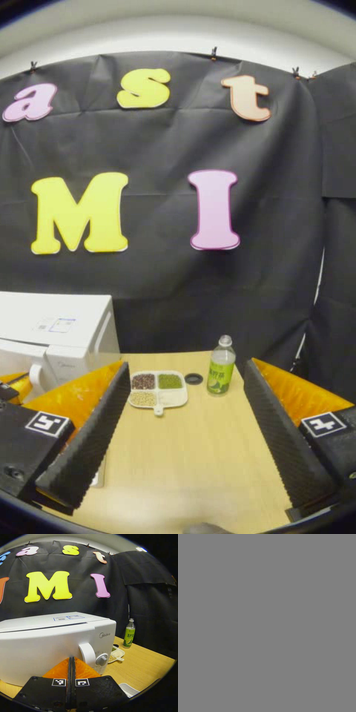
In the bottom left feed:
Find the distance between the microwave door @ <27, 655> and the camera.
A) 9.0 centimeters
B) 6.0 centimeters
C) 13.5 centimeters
A

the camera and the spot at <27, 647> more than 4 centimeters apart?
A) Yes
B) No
A

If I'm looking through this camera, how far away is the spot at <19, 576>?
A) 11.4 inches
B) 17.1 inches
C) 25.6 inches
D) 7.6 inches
A

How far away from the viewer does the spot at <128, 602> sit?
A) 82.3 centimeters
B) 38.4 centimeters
A

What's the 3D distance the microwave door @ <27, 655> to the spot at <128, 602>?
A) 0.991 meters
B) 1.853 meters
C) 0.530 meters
A

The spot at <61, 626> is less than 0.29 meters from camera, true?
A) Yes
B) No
A

